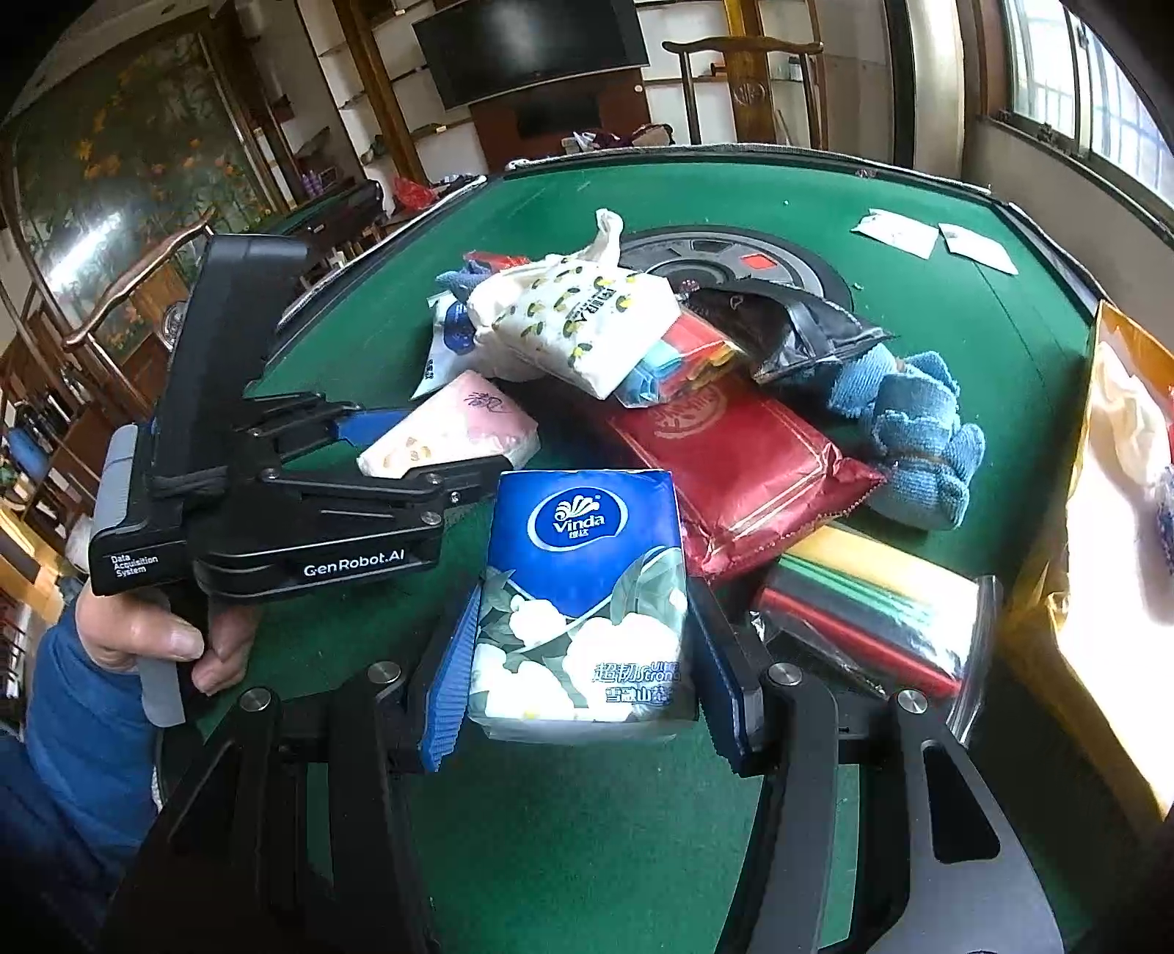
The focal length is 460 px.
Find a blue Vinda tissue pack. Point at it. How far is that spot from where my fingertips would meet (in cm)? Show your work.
Where the fingertips would meet: pixel (583, 606), depth ≈ 12.9 cm
Blue Vinda tissue pack: pixel (580, 643), depth ≈ 9.5 cm
Ahead = object depth − fingertip depth = 9.5 − 12.9 = -3.4 cm
Right of the fingertips ≈ -0.1 cm
Down from the fingertips ≈ -0.1 cm
Distance = √(ahead² + right² + down²) = √((-3.4)² + (-0.1)² + (-0.1)²) = 3.4 cm
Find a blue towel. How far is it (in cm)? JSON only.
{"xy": [927, 455], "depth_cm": 13.5}
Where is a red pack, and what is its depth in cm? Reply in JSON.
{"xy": [760, 478], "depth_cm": 14.7}
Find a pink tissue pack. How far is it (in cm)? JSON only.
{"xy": [467, 422], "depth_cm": 19.3}
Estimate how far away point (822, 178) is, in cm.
43.0
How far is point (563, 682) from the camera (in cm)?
9.1
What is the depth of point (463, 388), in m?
0.203
